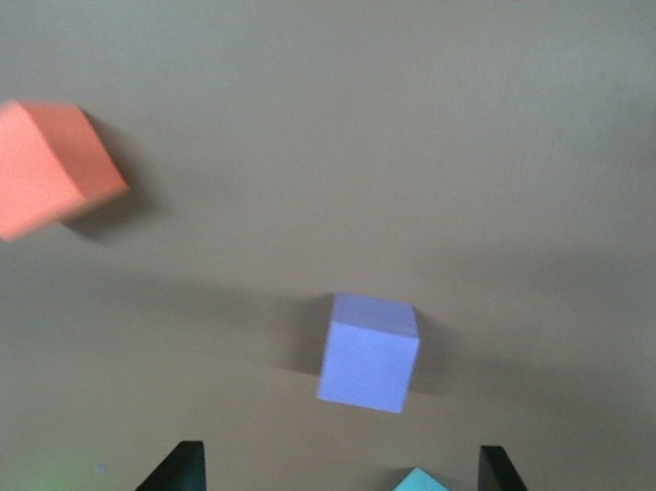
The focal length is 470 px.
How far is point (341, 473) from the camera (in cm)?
41.6
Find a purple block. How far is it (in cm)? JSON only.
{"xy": [368, 351], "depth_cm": 30.9}
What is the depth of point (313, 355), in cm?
37.8
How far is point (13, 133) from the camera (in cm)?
26.8
